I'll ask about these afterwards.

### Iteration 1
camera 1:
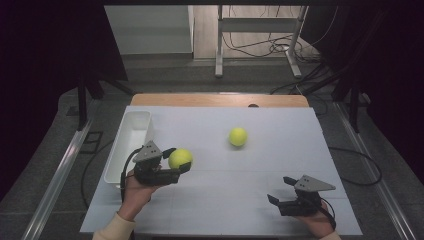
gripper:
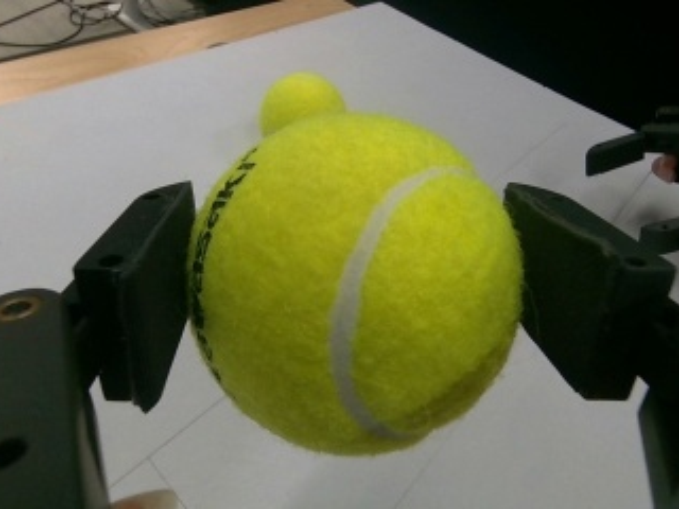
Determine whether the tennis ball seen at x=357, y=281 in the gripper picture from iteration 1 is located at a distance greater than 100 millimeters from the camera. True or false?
False.
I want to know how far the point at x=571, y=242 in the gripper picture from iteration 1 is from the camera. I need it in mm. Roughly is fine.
Approx. 86 millimeters.

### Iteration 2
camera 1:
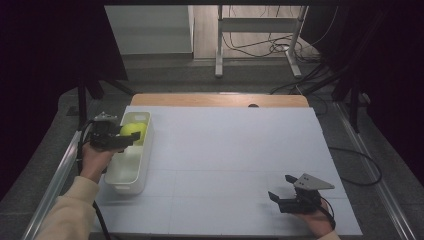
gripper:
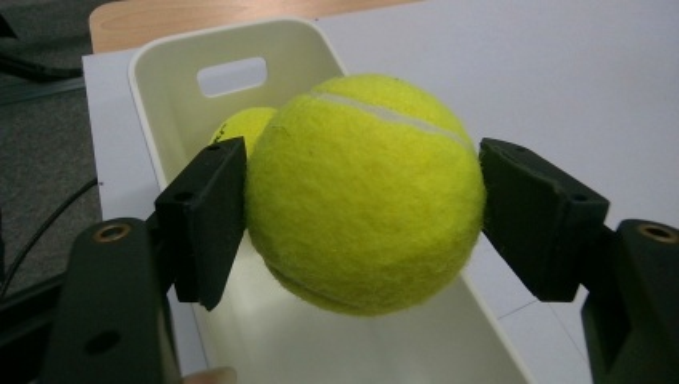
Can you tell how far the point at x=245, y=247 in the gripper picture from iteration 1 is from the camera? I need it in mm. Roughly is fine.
Approx. 65 millimeters.
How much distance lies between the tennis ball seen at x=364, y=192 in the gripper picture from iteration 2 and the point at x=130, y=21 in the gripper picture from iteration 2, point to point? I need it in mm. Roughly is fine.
Approx. 390 millimeters.
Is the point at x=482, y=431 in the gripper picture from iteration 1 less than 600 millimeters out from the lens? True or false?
True.
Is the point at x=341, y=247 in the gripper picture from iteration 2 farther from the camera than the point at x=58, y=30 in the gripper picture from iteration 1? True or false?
False.
